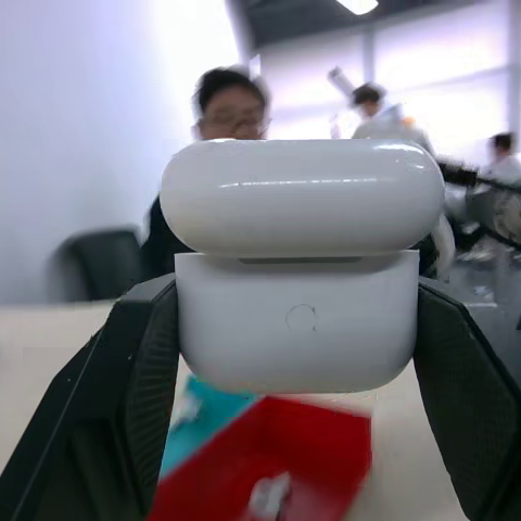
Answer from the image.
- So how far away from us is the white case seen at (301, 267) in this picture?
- 8.6 centimeters
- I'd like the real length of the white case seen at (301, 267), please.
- 4.9 centimeters
